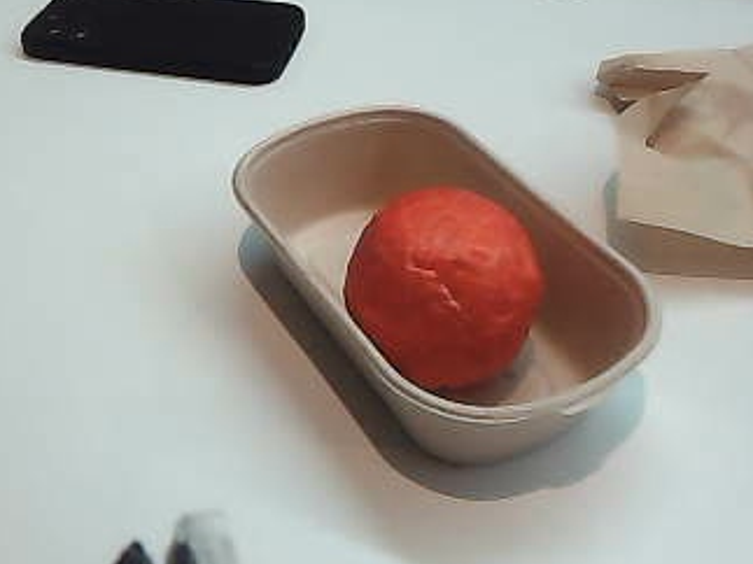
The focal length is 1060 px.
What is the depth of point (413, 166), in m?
0.50
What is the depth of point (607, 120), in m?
0.57
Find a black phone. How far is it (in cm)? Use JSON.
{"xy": [94, 24], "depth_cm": 65.2}
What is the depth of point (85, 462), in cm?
39.6
